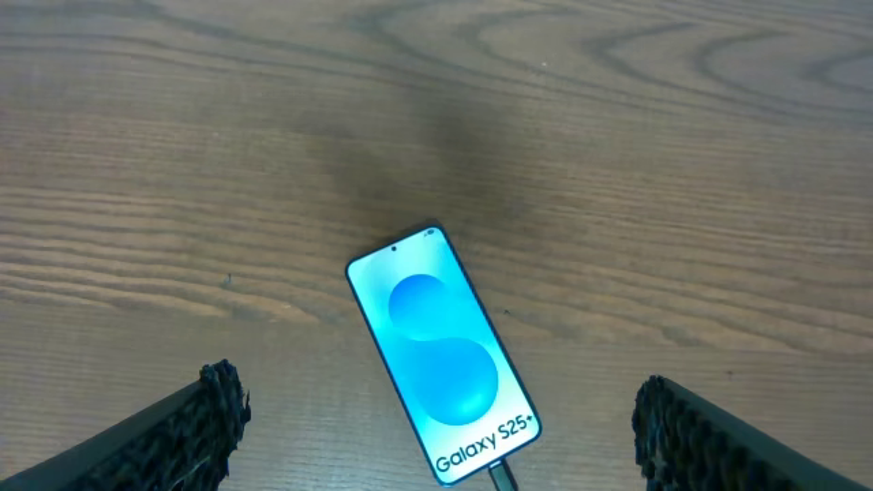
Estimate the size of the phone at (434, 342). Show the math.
True span ≈ 15.6 cm
Edges: (386, 245), (494, 461)
Span in pixels = √((494 - 386)² + (461 - 245)²) = 241 px
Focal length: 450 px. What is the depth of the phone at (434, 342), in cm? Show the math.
Distance = focal length × true span / span in pixels = 450 × 15.6 / 241 = 29.1 cm
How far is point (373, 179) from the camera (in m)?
0.333
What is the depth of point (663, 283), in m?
0.326
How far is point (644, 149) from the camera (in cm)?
35.7
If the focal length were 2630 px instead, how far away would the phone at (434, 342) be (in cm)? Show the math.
Distance = focal length × true span / span in pixels = 2630 × 15.6 / 241 = 170.2 cm
